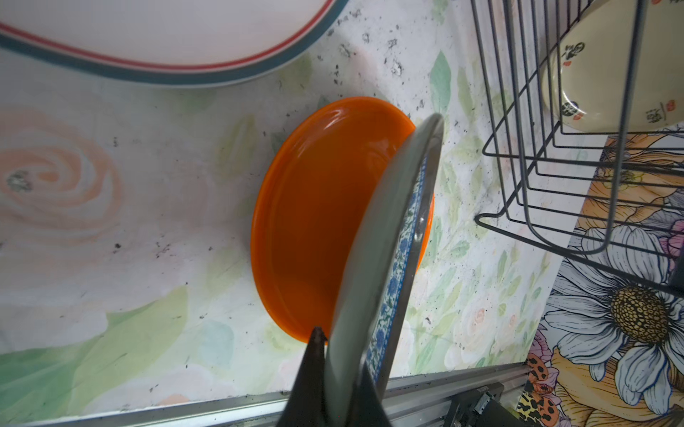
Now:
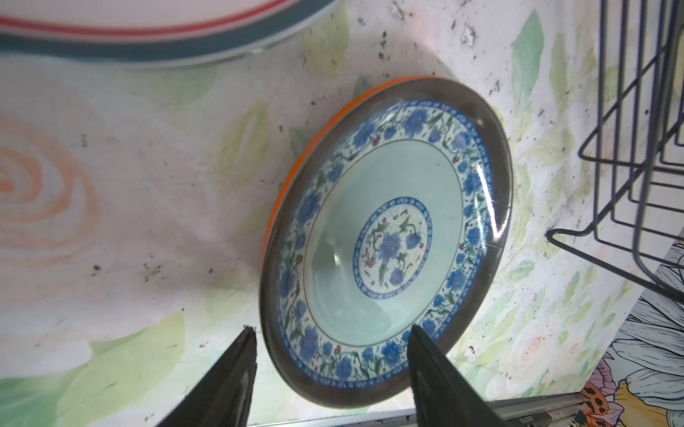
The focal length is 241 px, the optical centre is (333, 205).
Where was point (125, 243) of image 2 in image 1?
[142, 224]
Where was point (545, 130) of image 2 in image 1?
[461, 136]
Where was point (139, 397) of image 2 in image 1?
[146, 367]
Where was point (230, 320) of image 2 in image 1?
[225, 293]
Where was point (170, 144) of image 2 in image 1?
[181, 145]
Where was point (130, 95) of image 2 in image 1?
[153, 108]
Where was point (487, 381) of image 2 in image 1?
[445, 351]
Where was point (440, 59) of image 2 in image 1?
[378, 84]
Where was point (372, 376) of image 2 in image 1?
hidden
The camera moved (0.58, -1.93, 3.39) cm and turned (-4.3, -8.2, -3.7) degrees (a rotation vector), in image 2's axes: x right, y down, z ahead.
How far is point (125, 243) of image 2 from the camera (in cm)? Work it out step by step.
In image 1: (142, 224)
Lens distortion: small
With the camera's turn undone = (142, 224) rotated by (4.3, 8.2, 3.7) degrees = (193, 195)
Parallax in x = 193 - 125 = 68 px
Pixels from centre = 193 - 333 = -140 px
Depth = (focal length * move right - pixels from centre * move ahead) / parallax = (241 * 0.58 - (-140) * 3.39) / 68 = (139.78 - (-474.6)) / 68 = 614.38 / 68 = 9.0 cm
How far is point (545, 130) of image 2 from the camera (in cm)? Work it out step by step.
In image 1: (461, 136)
Lens distortion: small
With the camera's turn undone = (461, 136) rotated by (4.3, 8.2, 3.7) degrees = (519, 119)
Parallax in x = 519 - 545 = -26 px
Pixels from centre = 519 - 333 = 186 px
Depth = (focal length * move right - pixels from centre * move ahead) / parallax = (241 * 0.58 - 186 * 3.39) / (-26) = (139.78 - 630.54) / (-26) = -490.76 / (-26) = 18.9 cm
